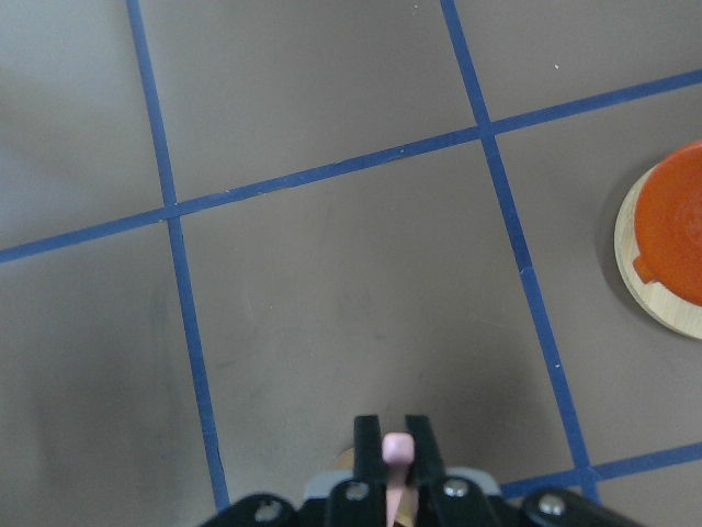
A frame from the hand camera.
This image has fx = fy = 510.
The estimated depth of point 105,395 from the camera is 0.365 m.
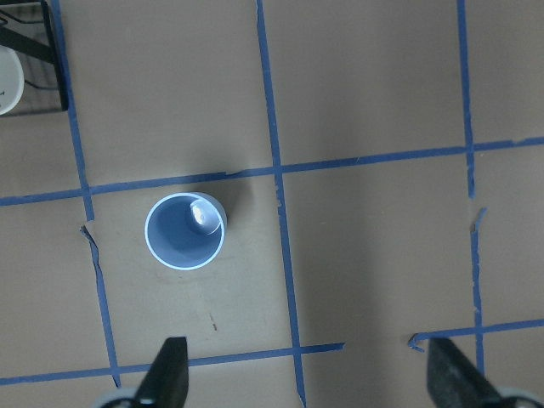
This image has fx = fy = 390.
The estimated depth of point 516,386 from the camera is 0.527 m.
